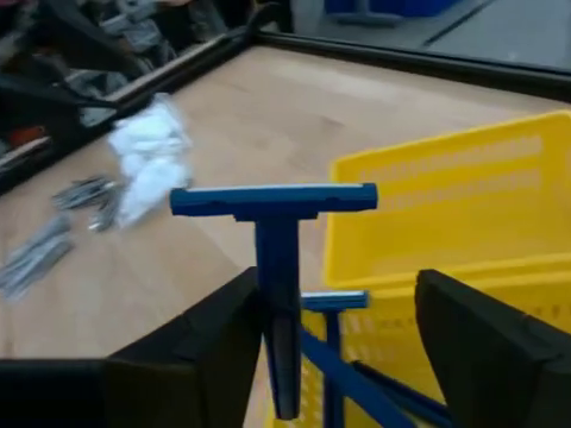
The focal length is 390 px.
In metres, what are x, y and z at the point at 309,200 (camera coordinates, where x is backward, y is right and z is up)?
(-0.080, 0.005, 0.003)

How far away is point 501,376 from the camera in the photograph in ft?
0.213

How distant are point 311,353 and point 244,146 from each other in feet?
1.049

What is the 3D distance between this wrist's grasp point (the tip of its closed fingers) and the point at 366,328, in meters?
0.108

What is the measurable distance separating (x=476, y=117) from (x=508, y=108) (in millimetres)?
28

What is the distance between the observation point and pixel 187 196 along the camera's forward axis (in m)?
0.082

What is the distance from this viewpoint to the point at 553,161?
239 millimetres

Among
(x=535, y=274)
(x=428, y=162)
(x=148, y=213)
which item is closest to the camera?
(x=535, y=274)

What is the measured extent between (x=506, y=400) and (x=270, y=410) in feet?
0.609

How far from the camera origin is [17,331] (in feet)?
1.173

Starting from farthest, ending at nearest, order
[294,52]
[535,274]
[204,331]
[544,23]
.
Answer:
1. [544,23]
2. [294,52]
3. [535,274]
4. [204,331]

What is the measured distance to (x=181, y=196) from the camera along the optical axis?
8.2cm

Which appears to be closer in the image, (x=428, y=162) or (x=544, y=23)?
(x=428, y=162)

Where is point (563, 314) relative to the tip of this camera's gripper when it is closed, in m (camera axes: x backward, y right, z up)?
(-0.063, 0.114, -0.028)

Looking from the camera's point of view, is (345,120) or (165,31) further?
(165,31)

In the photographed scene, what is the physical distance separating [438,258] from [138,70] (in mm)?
250

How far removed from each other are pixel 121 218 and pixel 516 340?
1.425ft

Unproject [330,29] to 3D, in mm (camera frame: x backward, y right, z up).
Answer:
(-3250, 382, 1573)

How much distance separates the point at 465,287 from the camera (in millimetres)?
88

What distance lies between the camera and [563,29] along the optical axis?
6.591 feet

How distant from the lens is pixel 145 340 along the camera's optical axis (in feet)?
0.213

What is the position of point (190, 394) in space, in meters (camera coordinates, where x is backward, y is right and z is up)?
(-0.056, -0.014, -0.026)

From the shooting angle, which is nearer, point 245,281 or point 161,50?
point 245,281

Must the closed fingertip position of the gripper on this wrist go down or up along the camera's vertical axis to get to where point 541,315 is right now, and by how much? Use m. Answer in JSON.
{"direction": "down", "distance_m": 0.029}

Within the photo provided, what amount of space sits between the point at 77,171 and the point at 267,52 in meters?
0.372

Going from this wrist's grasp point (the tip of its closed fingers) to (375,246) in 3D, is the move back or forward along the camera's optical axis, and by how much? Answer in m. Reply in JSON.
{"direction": "forward", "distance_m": 0.174}

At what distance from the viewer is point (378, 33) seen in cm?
284.4
